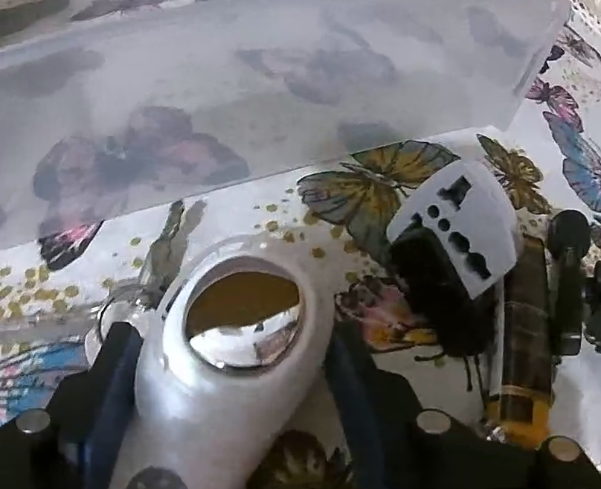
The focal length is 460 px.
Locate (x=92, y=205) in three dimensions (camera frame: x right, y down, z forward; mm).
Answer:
(-66, -12, 135)

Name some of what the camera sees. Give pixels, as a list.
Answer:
- clear rectangular plastic bin [192,95]

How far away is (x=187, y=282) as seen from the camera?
104 mm

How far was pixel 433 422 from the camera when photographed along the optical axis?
3.13 inches

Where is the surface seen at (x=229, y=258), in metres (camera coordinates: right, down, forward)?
(-0.017, 0.003, 0.106)

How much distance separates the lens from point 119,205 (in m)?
0.14

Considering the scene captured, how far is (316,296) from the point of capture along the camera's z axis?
0.11 meters

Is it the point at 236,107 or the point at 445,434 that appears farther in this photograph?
the point at 236,107

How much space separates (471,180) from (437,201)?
1.2 cm

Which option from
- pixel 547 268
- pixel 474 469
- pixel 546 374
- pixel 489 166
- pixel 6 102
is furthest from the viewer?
pixel 489 166

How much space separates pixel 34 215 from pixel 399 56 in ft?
0.42

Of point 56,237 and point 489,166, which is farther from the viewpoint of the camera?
point 489,166

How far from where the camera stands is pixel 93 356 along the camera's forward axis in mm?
119

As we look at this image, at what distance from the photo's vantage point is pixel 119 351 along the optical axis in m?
0.10

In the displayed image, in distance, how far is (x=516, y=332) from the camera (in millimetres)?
134

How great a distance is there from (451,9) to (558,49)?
21.3 cm

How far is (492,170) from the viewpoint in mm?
189

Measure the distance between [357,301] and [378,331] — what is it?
0.01m
